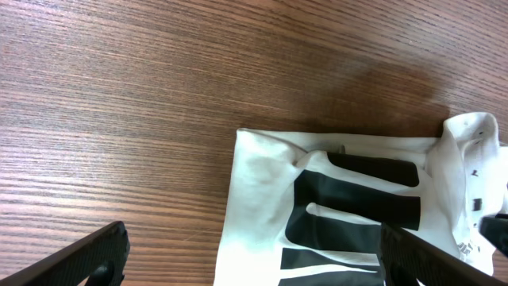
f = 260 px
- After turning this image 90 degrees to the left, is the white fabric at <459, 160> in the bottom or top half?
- top
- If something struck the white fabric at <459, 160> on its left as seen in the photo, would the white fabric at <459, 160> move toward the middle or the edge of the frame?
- the edge
